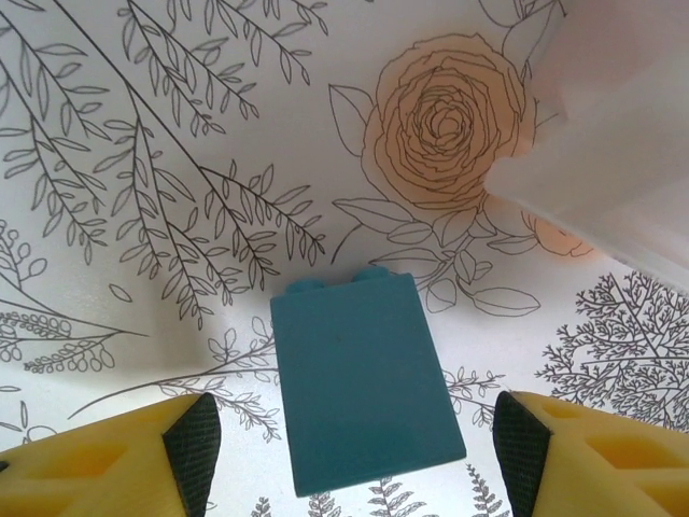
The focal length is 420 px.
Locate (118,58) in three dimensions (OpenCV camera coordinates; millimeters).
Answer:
(-45, -39, 81)

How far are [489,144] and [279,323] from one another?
0.063m

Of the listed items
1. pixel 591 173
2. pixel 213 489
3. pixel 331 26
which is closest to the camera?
pixel 591 173

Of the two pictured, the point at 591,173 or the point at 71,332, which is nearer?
the point at 591,173

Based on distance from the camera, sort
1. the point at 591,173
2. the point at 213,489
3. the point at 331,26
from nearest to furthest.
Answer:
1. the point at 591,173
2. the point at 331,26
3. the point at 213,489

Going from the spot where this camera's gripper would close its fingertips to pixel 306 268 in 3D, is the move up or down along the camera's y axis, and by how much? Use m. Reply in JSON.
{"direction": "up", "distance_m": 0.032}

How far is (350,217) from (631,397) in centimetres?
11.0

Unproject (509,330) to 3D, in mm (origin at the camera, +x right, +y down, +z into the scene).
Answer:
(45, 20, 116)

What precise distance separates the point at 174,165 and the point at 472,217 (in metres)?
0.070

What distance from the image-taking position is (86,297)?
94 millimetres

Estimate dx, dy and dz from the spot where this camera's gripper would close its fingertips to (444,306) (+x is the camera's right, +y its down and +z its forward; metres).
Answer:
(0.023, -0.022, 0.017)

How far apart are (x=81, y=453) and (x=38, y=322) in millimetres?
40

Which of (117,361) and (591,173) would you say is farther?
(117,361)

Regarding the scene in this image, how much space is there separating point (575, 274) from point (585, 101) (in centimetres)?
4.5

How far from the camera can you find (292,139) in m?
0.091

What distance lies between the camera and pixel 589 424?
7.2cm

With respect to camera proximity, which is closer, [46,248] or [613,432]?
[613,432]

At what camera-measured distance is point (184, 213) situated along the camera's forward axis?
9.2 centimetres

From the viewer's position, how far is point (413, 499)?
5.13 inches

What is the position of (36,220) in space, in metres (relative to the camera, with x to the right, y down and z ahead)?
(-0.066, -0.008, 0.087)

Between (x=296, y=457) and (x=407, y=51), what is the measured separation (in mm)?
84

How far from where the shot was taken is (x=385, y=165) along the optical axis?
0.096 meters

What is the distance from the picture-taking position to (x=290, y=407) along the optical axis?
3.12 inches

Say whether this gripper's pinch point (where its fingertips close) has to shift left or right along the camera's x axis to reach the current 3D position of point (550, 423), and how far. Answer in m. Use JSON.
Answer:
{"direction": "right", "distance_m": 0.033}

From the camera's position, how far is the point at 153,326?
0.099 meters

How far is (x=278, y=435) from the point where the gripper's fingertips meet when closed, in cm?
3.3

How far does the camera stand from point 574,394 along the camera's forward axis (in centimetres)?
12.8
